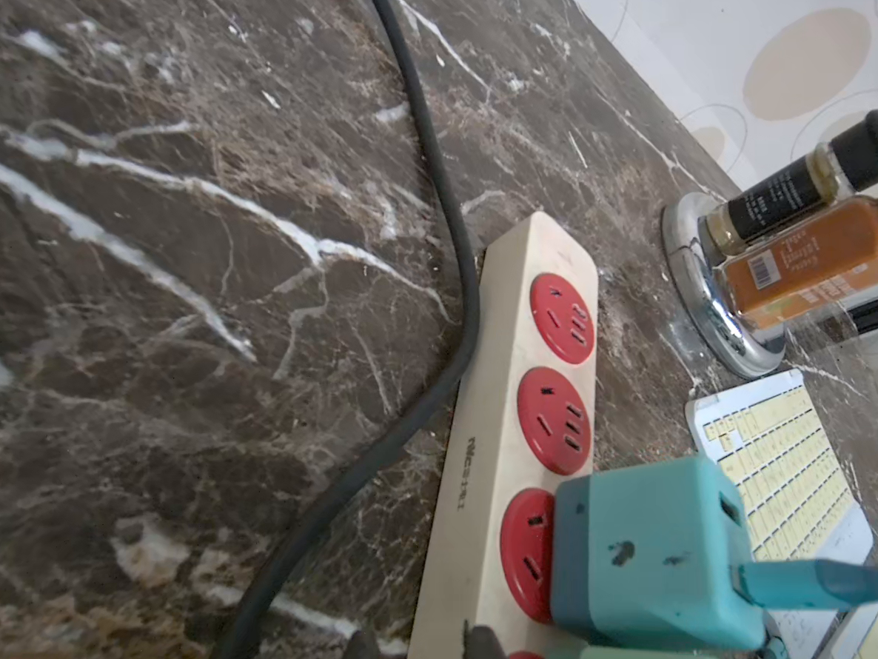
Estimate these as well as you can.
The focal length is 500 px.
Operator: With scissors working down from the picture's top, which of the free red socket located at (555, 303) or the cream power strip do they reach first? Return JSON.
Robot: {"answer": "the free red socket"}
Operator: If I rotate the picture 90 degrees clockwise, is the gripper above or below the free red socket? Return JSON.
Robot: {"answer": "above"}
Operator: Suppose the photo is turned upside down. Does the cream power strip end up nearer the bottom than the free red socket? Return JSON.
Robot: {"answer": "no"}
